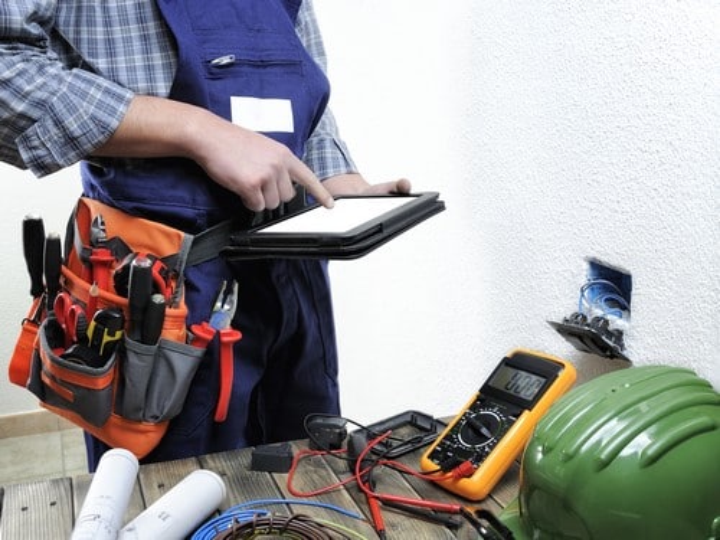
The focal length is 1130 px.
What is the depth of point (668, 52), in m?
1.243
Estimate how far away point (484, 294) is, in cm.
164.1
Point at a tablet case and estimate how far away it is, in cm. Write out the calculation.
Position in the image: (333, 241)
Endpoints: (223, 255), (442, 209)
Apparent size = √((442 − 223)² + (255 − 209)²) = 224 px
True size ≈ 23.8 cm
Depth = focal length × true size / apparent size = 1130 × 23.8 / 224 = 120.1 cm
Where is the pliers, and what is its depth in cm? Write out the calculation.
Position in the image: (225, 339)
Endpoints: (222, 282), (222, 421)
Apparent size = 421 − 282 = 139 px
True size ≈ 15.9 cm
Depth = focal length × true size / apparent size = 1130 × 15.9 / 139 = 129.3 cm
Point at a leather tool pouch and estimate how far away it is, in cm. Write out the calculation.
Position in the image: (133, 365)
Endpoints: (110, 445), (115, 209)
Apparent size = √((115 − 110)² + (445 − 209)²) = 236 px
True size ≈ 26.4 cm
Depth = focal length × true size / apparent size = 1130 × 26.4 / 236 = 126.4 cm
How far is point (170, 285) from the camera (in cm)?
126.0
